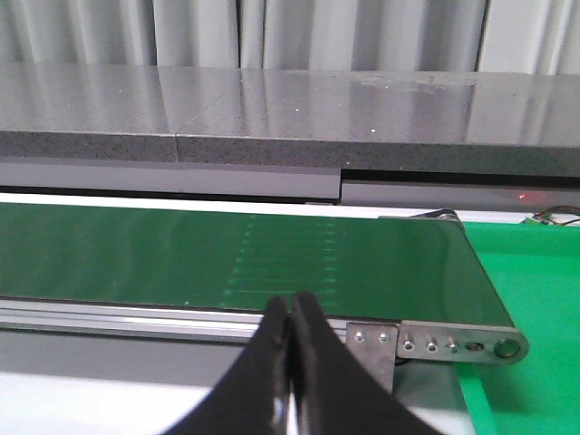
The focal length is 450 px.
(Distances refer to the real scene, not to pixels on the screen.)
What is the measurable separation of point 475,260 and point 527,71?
36.36 inches

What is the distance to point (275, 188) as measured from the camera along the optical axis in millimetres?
624

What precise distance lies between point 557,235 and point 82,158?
1.964 feet

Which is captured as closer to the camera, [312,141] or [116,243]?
[116,243]

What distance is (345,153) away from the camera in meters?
0.58

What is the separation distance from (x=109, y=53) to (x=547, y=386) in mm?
1245

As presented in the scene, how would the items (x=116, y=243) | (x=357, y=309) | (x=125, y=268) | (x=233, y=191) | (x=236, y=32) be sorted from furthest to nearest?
(x=236, y=32) → (x=233, y=191) → (x=116, y=243) → (x=125, y=268) → (x=357, y=309)

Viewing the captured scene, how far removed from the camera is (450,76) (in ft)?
3.44

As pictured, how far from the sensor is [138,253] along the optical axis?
370 mm

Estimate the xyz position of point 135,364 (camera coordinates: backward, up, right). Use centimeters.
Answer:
(-35.2, -12.4, -11.9)

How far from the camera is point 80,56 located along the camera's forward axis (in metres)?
1.23

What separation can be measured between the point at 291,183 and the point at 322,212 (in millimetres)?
60

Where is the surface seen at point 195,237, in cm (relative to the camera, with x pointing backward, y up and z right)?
(-39.4, -2.7, -8.1)

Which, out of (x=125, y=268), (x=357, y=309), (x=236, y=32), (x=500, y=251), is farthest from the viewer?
(x=236, y=32)

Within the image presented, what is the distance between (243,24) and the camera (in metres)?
1.14

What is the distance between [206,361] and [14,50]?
1.28 m

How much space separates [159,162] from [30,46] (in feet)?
2.87

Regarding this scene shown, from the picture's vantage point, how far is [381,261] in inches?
14.17

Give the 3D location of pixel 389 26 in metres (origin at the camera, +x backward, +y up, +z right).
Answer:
(-1.145, 0.459, 0.260)

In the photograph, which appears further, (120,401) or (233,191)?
(233,191)

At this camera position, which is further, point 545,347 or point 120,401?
point 545,347

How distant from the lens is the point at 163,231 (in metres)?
0.40

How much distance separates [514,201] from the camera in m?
0.60
